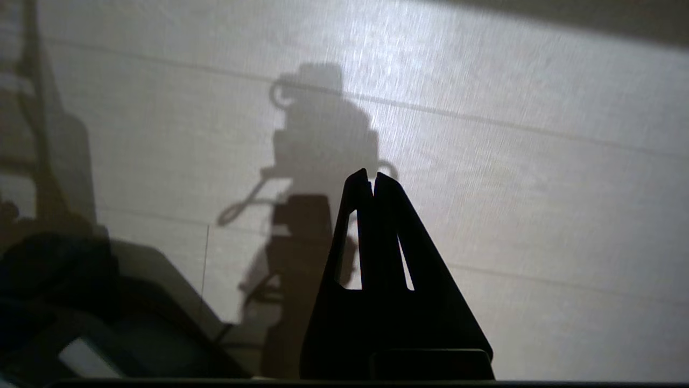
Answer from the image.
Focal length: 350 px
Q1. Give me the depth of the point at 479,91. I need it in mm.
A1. 419 millimetres

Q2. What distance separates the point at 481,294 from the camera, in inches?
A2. 18.9 inches

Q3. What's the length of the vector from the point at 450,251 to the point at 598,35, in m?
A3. 0.312 metres

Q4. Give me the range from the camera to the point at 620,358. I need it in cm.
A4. 50.5 centimetres

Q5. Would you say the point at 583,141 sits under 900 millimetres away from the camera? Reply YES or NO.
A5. YES

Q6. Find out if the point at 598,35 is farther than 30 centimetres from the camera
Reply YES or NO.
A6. YES

